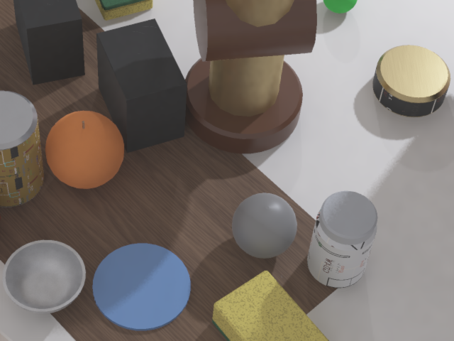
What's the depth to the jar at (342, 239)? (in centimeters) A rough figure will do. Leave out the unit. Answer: 113
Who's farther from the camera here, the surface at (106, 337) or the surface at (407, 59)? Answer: surface at (407, 59)
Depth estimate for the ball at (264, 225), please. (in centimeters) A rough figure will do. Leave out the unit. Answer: 117
